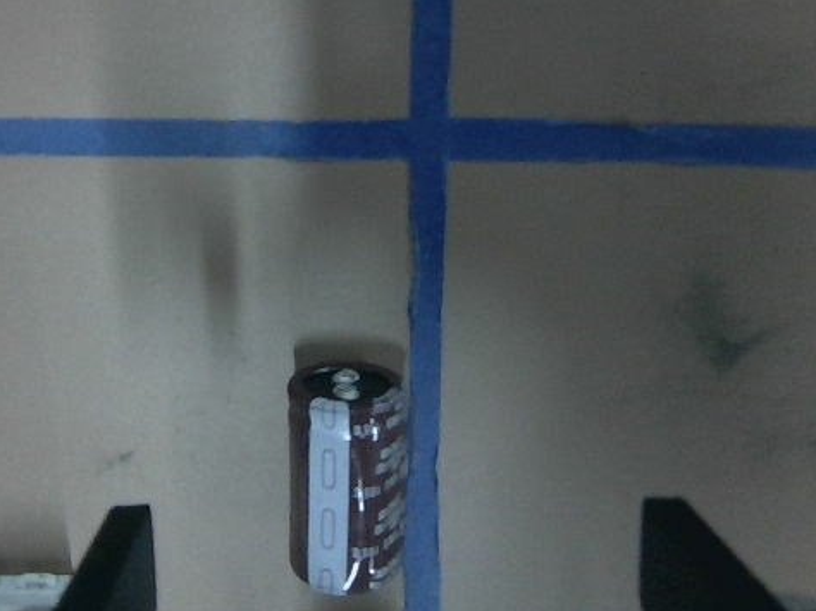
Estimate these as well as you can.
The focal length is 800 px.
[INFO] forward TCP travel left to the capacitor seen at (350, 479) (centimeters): 3.5
